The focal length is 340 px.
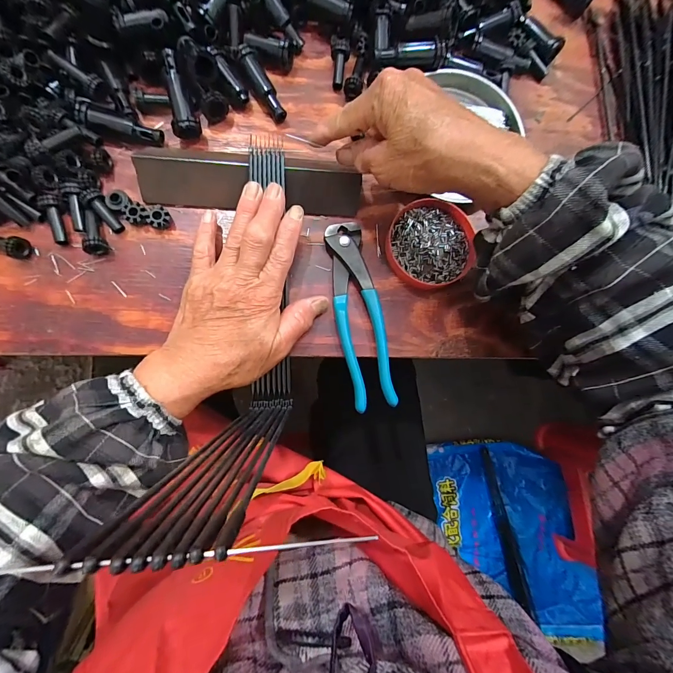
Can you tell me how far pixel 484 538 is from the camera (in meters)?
1.008

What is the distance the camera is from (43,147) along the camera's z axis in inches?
10.53

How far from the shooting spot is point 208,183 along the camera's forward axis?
0.977 feet

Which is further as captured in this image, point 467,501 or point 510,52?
point 467,501

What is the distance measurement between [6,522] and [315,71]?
1.387ft

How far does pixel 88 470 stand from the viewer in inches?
7.98

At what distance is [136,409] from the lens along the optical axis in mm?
224

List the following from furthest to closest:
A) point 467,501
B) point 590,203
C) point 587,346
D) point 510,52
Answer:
1. point 467,501
2. point 510,52
3. point 587,346
4. point 590,203

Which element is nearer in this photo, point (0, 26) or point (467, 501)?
point (0, 26)

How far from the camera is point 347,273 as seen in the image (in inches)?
11.89

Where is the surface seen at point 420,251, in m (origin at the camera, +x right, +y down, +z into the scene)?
(0.078, -0.079, 0.314)

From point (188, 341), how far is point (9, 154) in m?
0.222

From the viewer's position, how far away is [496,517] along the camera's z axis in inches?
40.36

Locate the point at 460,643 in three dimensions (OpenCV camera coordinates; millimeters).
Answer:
(54, 132, 145)

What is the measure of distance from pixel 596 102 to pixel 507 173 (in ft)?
0.962

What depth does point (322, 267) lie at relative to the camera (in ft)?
1.015

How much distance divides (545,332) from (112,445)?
1.018ft

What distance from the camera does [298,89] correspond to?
0.330 m

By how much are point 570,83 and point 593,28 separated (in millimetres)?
76

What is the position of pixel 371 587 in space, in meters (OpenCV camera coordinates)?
(0.019, 0.132, 0.177)

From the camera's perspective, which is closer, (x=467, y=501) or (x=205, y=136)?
(x=205, y=136)

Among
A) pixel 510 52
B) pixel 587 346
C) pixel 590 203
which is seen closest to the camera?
pixel 590 203

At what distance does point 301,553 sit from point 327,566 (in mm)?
19
